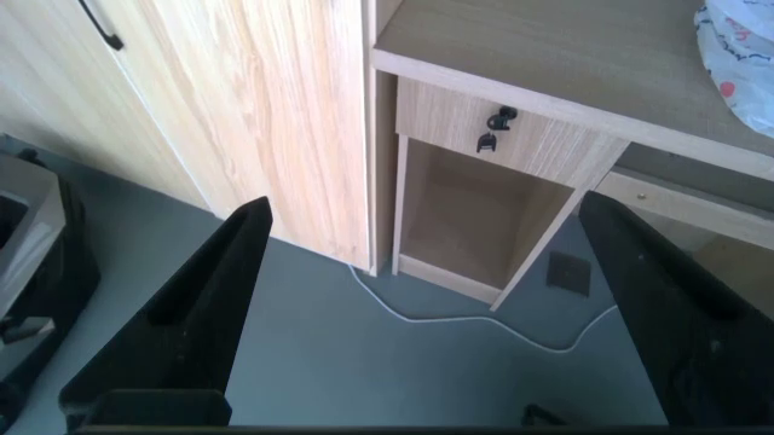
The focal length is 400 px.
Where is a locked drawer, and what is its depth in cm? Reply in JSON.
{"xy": [549, 149], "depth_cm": 50.9}
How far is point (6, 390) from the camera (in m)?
0.850
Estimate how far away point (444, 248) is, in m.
0.960
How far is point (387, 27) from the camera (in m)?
0.482
